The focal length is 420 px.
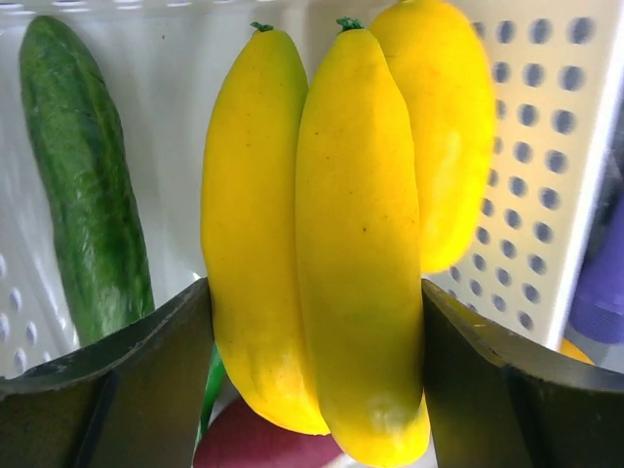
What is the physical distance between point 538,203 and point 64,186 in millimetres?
170

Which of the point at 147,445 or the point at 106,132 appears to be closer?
the point at 147,445

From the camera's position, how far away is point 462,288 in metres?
0.22

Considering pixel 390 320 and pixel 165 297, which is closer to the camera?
pixel 390 320

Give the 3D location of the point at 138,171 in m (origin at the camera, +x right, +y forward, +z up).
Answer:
(-0.067, 0.165, 0.024)

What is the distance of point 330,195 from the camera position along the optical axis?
0.11 m

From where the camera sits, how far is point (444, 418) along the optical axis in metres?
0.11

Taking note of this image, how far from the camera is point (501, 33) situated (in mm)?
159

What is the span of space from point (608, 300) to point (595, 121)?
0.642 ft

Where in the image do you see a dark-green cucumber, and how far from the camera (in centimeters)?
(87,195), 13.5 centimeters

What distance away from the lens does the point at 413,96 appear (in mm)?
135

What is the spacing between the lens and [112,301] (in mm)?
148

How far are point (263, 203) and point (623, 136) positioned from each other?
0.27 metres

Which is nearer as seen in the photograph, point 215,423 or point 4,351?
point 4,351

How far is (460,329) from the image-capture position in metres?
0.10

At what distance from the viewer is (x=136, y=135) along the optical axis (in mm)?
160

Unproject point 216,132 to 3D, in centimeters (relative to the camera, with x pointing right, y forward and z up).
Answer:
(-2.8, 12.7, 3.0)

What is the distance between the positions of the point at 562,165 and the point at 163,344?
14.6 cm

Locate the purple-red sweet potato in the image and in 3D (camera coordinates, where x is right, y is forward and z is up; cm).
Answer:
(257, 444), at (-2.4, 19.0, -9.5)
